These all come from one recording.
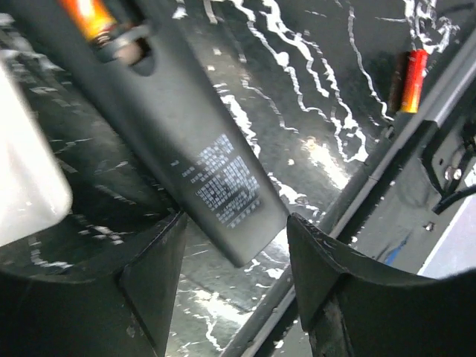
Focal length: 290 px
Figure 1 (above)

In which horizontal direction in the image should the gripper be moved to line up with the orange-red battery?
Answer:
Right.
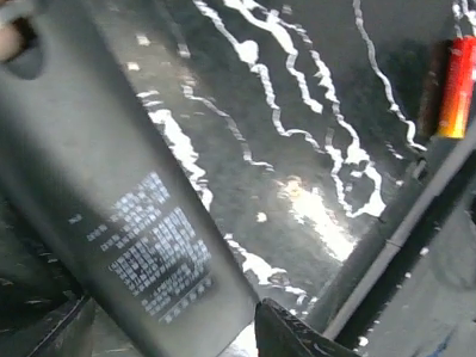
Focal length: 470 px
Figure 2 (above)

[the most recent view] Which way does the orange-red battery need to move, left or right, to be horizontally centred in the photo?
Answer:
Left.
